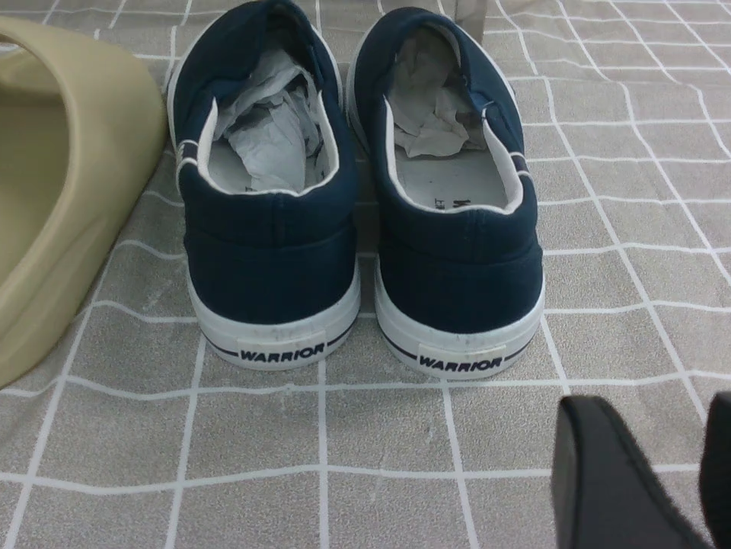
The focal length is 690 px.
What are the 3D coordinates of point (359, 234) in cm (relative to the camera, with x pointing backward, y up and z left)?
(-34.4, 2.0, 0.3)

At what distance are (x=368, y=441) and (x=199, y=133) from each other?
146mm

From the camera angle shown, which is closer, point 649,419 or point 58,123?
point 649,419

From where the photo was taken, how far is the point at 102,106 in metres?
0.325

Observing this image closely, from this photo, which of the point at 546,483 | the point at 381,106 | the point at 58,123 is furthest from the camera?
the point at 58,123

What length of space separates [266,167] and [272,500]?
171mm

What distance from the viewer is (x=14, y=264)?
0.293 metres

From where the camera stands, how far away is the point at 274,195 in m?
0.229

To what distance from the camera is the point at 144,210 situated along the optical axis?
34.4 centimetres

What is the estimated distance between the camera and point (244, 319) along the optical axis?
0.847ft

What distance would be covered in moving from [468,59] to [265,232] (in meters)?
0.139

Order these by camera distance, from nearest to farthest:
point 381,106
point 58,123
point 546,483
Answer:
1. point 546,483
2. point 381,106
3. point 58,123

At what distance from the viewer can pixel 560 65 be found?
1.621 feet

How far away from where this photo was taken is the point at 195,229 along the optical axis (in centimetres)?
25.4

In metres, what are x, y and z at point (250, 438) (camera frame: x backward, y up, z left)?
(-0.252, -0.060, 0.042)

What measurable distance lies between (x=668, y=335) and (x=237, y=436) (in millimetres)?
190

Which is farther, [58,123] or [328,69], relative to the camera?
[58,123]

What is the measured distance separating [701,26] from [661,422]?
420 mm

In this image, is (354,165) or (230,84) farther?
(230,84)

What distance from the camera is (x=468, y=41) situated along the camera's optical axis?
32.4cm

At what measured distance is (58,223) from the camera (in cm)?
28.3

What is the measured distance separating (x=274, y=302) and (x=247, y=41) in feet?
0.460

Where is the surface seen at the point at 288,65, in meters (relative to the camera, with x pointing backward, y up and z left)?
(-0.344, 0.103, 0.038)
